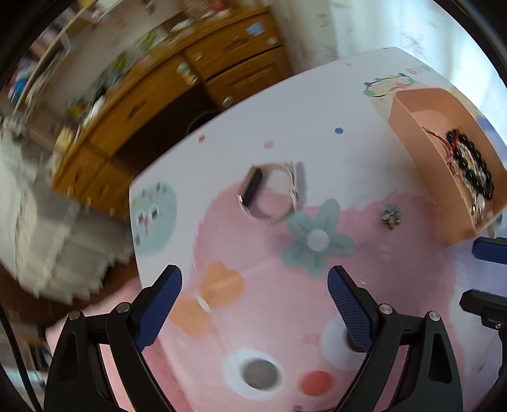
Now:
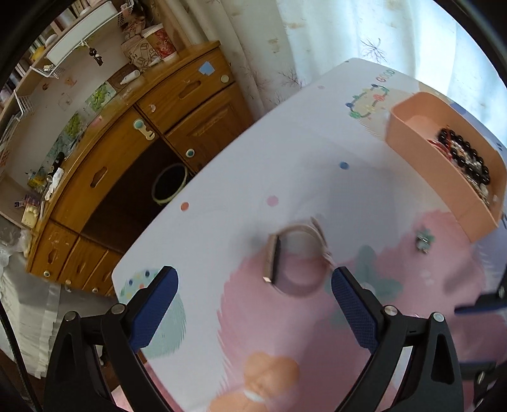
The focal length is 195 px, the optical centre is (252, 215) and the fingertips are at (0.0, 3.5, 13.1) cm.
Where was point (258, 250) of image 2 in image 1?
[243, 178]
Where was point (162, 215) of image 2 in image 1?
[181, 143]
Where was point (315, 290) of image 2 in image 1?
[277, 222]
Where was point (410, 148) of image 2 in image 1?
[406, 131]
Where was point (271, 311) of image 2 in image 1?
[238, 229]
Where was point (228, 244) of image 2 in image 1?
[224, 171]
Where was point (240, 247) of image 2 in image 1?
[232, 174]
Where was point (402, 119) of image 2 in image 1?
[408, 106]
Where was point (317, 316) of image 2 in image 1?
[273, 244]
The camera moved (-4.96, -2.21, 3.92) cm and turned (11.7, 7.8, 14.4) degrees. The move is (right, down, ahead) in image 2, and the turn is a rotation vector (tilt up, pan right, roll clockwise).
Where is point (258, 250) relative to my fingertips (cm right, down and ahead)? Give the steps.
Same point in image 1: (243, 178)
Lens distortion: small
With the camera's turn undone = (243, 178) rotated by (-11.7, -7.8, -14.4) degrees = (213, 224)
Parallax in x = 213 − 258 = -45 px
Pixels from centre = 213 − 252 = -39 px
Depth = (focal length × move right − pixels from centre × move ahead) / parallax = (195 × (-4.96) − (-39) × 3.92) / (-45) = (-967.2 − (-152.88)) / (-45) = -814.32 / (-45) = 18.1 cm
Right of the camera = (x − centre x) × depth / focal length = (258 − 252) × 18.1 / 195 = 0.6 cm
Down from the camera = (y − centre y) × depth / focal length = (250 − 215) × 18.1 / 195 = 3.2 cm
From the fingertips = (right, down, depth) − fingertips = (0.6, 3.2, 18.1) − (0.0, 3.5, 13.1) = (0.6, -0.3, 5.0) cm
Between the fingers? no
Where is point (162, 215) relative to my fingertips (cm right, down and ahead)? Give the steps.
Same point in image 1: (181, 143)
Lens distortion: too large to triangulate
Estimated depth ≈ 25.0 cm
Right of the camera ≈ -12.4 cm
Down from the camera ≈ 0.0 cm
From the fingertips = (right, down, depth) − fingertips = (-12.4, 0.0, 25.0) − (0.0, 3.5, 13.1) = (-12.4, -3.5, 11.9) cm
Between the fingers? no
